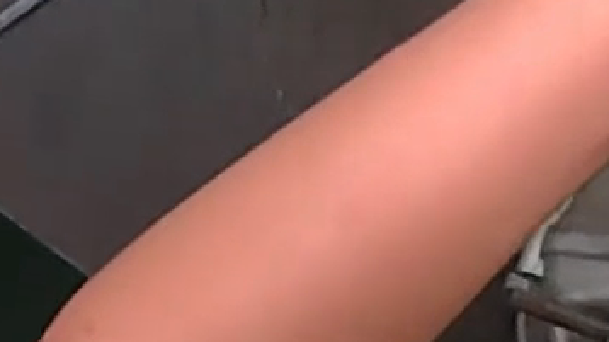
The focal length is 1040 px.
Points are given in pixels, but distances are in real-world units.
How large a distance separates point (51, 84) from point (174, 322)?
0.49m

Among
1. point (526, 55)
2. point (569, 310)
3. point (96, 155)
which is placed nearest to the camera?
point (526, 55)

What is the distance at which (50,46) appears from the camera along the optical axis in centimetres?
73.1

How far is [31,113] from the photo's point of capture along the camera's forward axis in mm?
725

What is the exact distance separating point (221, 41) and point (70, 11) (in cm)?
11.1

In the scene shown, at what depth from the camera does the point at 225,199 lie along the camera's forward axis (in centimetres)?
28.1

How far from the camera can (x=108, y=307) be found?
28.3 centimetres

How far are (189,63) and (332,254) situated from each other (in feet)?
1.62

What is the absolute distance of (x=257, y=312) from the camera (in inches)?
10.62

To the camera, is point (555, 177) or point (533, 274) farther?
point (533, 274)

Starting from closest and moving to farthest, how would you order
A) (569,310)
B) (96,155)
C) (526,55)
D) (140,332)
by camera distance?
(526,55) → (140,332) → (569,310) → (96,155)

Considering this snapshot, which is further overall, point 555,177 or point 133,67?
point 133,67

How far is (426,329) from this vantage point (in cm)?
29.2

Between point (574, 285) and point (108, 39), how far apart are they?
35.3 cm

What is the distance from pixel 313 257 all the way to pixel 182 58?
49.5 cm

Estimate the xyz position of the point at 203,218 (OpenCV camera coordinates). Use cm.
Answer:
(-2.7, 1.3, 28.1)

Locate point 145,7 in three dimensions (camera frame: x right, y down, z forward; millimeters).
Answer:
(-114, -117, 739)

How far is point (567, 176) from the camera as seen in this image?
26.0cm

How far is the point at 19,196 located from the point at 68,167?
40mm

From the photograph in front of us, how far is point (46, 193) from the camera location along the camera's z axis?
0.72m

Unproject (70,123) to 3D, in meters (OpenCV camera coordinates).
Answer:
(-0.165, -0.034, 0.727)

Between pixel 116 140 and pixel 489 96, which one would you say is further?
pixel 116 140

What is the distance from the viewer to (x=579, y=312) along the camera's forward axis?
0.62 meters
